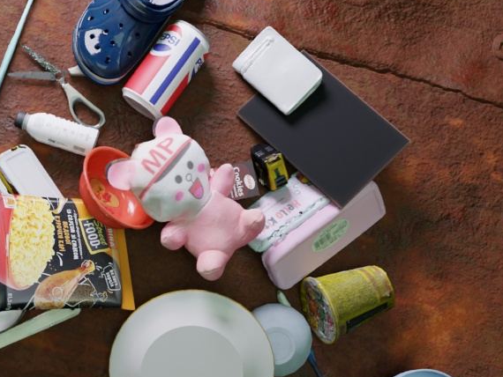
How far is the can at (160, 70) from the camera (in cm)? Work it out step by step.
Opposite edges: (198, 28), (137, 111)
Real size ≈ 14.5 cm
Apparent size = √((198 − 137)² + (111 − 28)²) = 103 px
Focal length ≈ 810 px
Depth = focal length × real size ÷ apparent size = 810 × 14.5 ÷ 103 = 114.0 cm
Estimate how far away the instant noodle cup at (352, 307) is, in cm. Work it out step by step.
Opposite edges: (303, 312), (394, 295)
Real size ≈ 13.2 cm
Apparent size = √((394 − 303)² + (312 − 295)²) = 93 px
Depth = focal length × real size ÷ apparent size = 810 × 13.2 ÷ 93 = 115.0 cm
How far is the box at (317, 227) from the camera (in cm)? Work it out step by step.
Opposite edges: (262, 263), (374, 182)
Real size ≈ 20.1 cm
Apparent size = √((374 − 262)² + (263 − 182)²) = 138 px
Depth = focal length × real size ÷ apparent size = 810 × 20.1 ÷ 138 = 118.0 cm
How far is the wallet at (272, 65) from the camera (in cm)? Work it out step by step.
Opposite edges: (248, 44), (308, 97)
Real size ≈ 11.5 cm
Apparent size = √((308 − 248)² + (97 − 44)²) = 80 px
Depth = focal length × real size ÷ apparent size = 810 × 11.5 ÷ 80 = 116.4 cm
